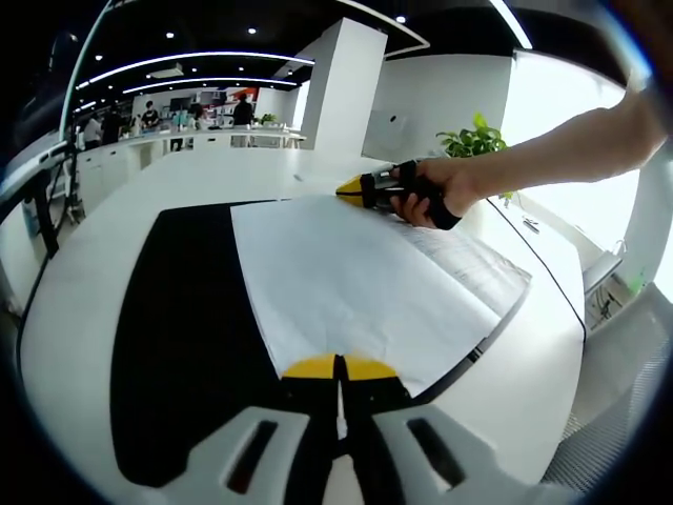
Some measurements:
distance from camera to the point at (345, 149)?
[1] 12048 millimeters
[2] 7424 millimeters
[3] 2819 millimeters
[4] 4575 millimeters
3
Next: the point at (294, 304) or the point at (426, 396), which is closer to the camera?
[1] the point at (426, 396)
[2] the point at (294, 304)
1
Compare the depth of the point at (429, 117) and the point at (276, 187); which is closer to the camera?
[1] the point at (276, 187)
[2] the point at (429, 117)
1
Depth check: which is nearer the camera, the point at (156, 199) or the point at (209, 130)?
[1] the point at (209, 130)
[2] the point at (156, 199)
2
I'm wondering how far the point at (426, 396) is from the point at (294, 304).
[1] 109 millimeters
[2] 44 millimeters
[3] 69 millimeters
1
